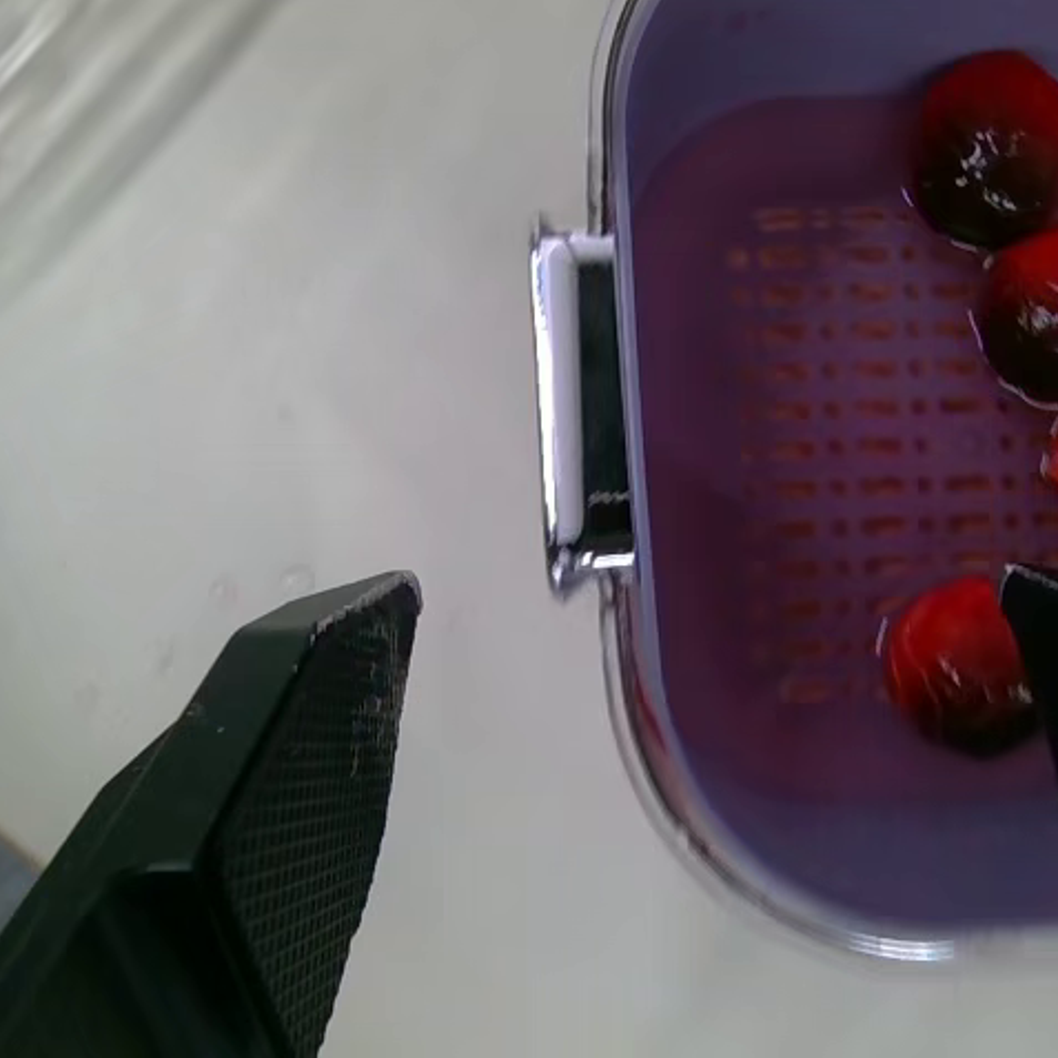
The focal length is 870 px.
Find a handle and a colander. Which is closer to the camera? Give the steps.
Handle: pixel (573, 265), depth: about 11.5 cm
Colander: pixel (784, 446), depth: about 17.6 cm
Depths: 11.5 < 17.6
Closer: handle
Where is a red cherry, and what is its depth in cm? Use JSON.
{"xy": [997, 116], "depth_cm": 15.3}
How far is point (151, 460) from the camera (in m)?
0.188
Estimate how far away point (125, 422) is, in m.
0.188
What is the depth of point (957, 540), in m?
0.175
